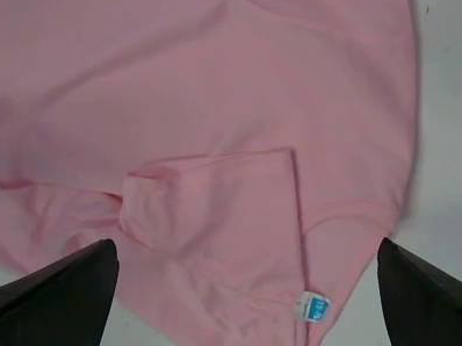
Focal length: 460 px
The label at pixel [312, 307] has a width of 26 mm.
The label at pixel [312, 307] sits 385 mm from the camera.
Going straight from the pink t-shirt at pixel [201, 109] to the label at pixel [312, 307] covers 193 mm.
